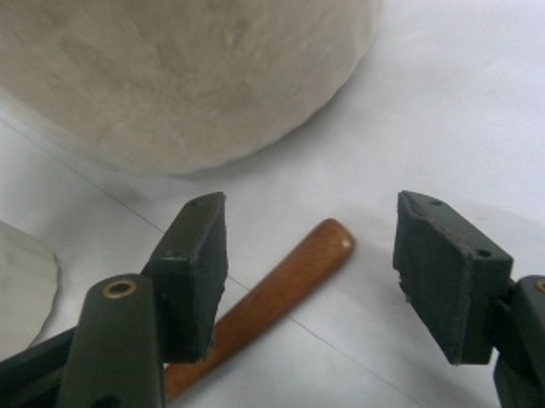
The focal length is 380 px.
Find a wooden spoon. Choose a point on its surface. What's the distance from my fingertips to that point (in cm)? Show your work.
Where the fingertips would meet: pixel (307, 222), depth ≈ 11.2 cm
Wooden spoon: pixel (262, 299), depth ≈ 12.7 cm
Forward = object depth - fingertip depth = 12.7 - 11.2 = 1.5 cm
Right of the fingertips ≈ -1.4 cm
Down from the fingertips ≈ 2.7 cm
Total distance = sqrt(forward^2 + right^2 + down^2) = sqrt(1.5^2 + (-1.4)^2 + 2.7^2) = 3.4 cm
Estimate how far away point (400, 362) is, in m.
0.112
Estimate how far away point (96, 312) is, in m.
0.062
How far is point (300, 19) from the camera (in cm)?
10.8
